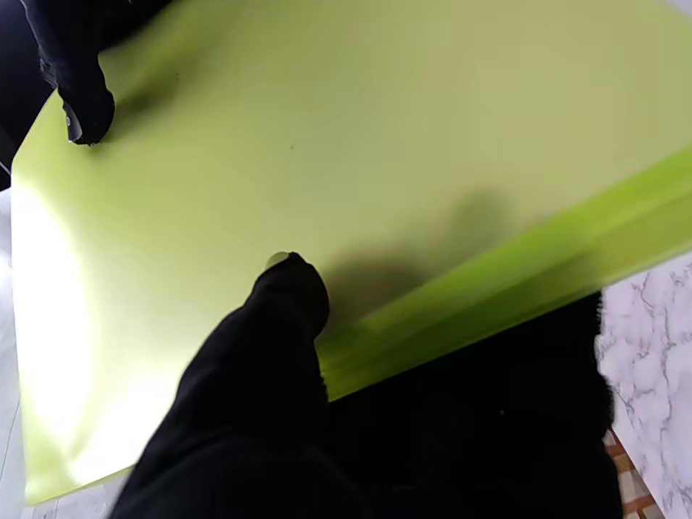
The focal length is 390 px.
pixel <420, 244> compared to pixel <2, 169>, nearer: pixel <420, 244>
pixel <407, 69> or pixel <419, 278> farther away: pixel <407, 69>
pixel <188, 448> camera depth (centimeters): 6.3
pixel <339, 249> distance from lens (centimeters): 13.9
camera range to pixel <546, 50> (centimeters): 11.8
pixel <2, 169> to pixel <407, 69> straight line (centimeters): 354.1
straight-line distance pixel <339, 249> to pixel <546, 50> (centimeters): 8.7
